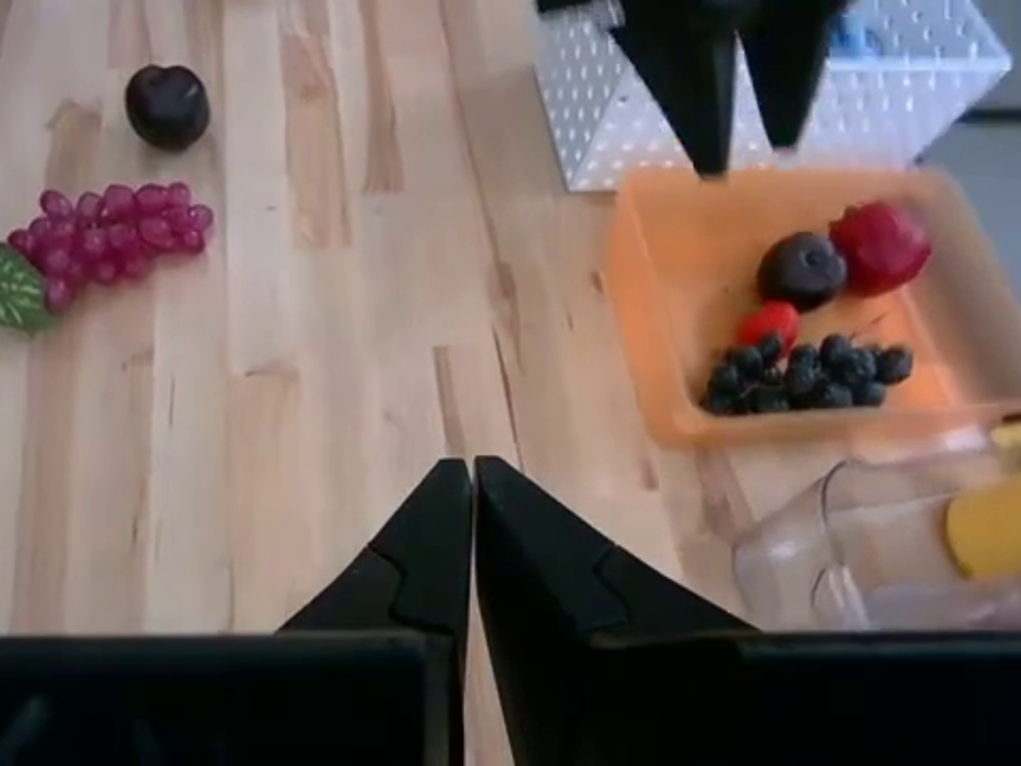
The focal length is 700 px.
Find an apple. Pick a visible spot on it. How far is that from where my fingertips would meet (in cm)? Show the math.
Where the fingertips would meet: at (484, 499), depth ≈ 10.9 cm
Apple: at (881, 241), depth ≈ 47.6 cm
Ahead = object depth - fingertip depth = 47.6 - 10.9 = 36.7 cm
Right of the fingertips ≈ 31.1 cm
Down from the fingertips ≈ -11.5 cm
Straight-line distance = sqrt(ahead^2 + right^2 + down^2) = sqrt(36.7^2 + 31.1^2 + (-11.5)^2) = 49.5 cm
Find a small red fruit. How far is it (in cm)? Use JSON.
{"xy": [773, 318], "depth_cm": 46.4}
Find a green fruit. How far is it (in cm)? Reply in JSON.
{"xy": [3, 288], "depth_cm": 40.0}
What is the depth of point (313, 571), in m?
0.393
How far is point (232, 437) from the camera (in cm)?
42.1
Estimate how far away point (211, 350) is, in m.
0.443
